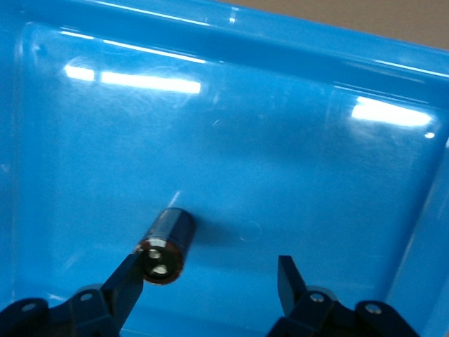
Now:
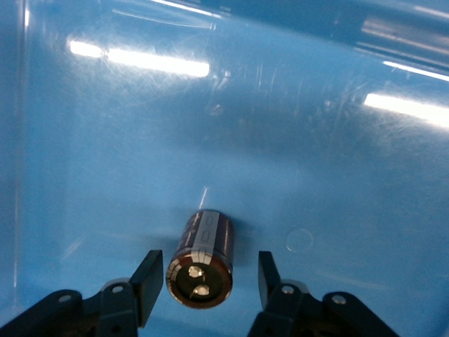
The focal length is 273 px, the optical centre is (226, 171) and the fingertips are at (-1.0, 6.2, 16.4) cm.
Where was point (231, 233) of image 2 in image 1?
[192, 226]
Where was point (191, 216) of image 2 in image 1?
[159, 213]
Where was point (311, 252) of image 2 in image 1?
[260, 241]
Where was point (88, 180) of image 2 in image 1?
[73, 187]
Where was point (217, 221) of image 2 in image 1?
[177, 216]
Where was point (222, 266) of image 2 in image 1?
[174, 249]
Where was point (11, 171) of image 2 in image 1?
[8, 184]
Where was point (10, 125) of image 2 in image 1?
[8, 143]
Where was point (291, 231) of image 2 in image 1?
[243, 223]
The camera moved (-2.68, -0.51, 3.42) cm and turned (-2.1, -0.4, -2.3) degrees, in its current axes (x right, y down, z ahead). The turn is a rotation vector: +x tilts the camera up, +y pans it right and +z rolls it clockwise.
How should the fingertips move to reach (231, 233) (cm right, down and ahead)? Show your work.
Match in image 1: (192, 226)
Lens distortion: small
With the camera's turn undone = (192, 226) rotated by (2.1, 0.4, 2.3) degrees = (192, 214)
Parallax in x = 192 − 231 = -39 px
Pixels from centre = 192 − 226 = -34 px
Depth = (focal length × move right − pixels from centre × move ahead) ÷ parallax = (273 × (-2.68) − (-34) × 3.42) ÷ (-39) = (-731.64 − (-116.28)) ÷ (-39) = -615.36 ÷ (-39) = 15.8 cm
Right of the camera = (x − centre x) × depth ÷ focal length = (231 − 226) × 15.8 ÷ 273 = 0.3 cm
Down from the camera = (y − centre y) × depth ÷ focal length = (233 − 171) × 15.8 ÷ 273 = 3.6 cm
Offset = (right, down, depth) − fingertips = (0.3, 3.6, 15.8) − (-1.0, 6.2, 16.4) = (1.3, -2.6, -0.6) cm
If I closed now, would that point be between the fingertips? no
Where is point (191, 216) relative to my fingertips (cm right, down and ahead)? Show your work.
Match in image 1: (159, 213)
Lens distortion: small
With the camera's turn undone = (159, 213) rotated by (2.1, 0.4, 2.3) degrees = (160, 200)
Parallax in x = 160 − 191 = -31 px
Pixels from centre = 160 − 226 = -66 px
Depth = (focal length × move right − pixels from centre × move ahead) ÷ parallax = (273 × (-2.68) − (-66) × 3.42) ÷ (-31) = (-731.64 − (-225.72)) ÷ (-31) = -505.92 ÷ (-31) = 16.3 cm
Right of the camera = (x − centre x) × depth ÷ focal length = (191 − 226) × 16.3 ÷ 273 = -2.1 cm
Down from the camera = (y − centre y) × depth ÷ focal length = (216 − 171) × 16.3 ÷ 273 = 2.7 cm
Offset = (right, down, depth) − fingertips = (-2.1, 2.7, 16.3) − (-1.0, 6.2, 16.4) = (-1.1, -3.5, -0.1) cm
If I closed now, would that point be between the fingertips? no
